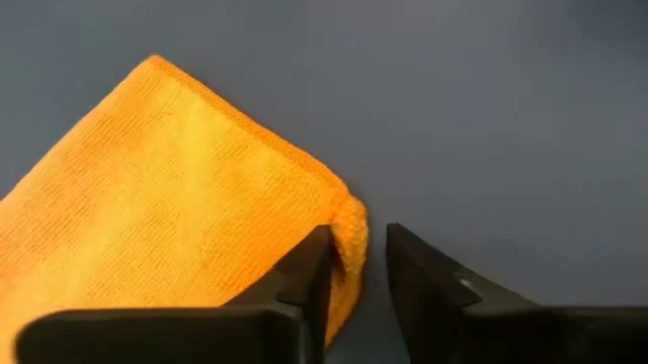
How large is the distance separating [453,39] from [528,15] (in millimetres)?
27

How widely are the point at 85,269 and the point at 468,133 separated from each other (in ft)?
0.512

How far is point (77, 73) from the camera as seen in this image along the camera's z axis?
186 millimetres

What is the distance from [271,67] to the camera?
147 mm

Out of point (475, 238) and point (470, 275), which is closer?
point (470, 275)

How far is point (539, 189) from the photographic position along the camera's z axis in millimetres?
100

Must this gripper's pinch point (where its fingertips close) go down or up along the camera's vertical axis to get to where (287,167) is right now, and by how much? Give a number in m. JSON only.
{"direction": "up", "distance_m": 0.026}

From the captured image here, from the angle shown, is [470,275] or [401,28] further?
[401,28]

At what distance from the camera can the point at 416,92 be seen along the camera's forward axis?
0.122 metres

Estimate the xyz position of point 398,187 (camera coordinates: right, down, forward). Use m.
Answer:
(0.025, 0.001, 0.113)

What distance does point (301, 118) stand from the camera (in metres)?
0.133

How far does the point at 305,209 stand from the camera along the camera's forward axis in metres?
0.116

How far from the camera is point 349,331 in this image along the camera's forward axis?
10.5cm

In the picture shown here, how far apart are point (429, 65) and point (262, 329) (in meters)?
0.117

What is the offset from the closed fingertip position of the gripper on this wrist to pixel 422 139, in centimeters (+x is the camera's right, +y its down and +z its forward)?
(2.4, -3.5, 0.6)

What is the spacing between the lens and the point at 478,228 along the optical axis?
10.2 cm

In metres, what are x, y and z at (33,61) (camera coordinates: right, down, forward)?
(-0.181, -0.076, 0.200)

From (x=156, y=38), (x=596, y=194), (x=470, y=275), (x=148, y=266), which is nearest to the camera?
(x=470, y=275)

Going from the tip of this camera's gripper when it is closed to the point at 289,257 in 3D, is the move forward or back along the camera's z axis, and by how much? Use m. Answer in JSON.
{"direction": "back", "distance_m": 0.028}

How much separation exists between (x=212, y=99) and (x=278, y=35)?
4.4cm

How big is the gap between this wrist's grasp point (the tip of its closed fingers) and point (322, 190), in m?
0.022

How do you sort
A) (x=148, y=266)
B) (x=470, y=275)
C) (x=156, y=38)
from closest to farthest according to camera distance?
(x=470, y=275), (x=148, y=266), (x=156, y=38)

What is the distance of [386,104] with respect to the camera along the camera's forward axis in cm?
12.4

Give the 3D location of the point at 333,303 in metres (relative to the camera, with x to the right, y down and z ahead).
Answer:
(0.002, 0.038, 0.106)

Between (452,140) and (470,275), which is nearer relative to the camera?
(470,275)

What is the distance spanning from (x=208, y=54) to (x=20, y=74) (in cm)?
13.5

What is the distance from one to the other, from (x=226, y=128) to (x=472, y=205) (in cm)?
9.8
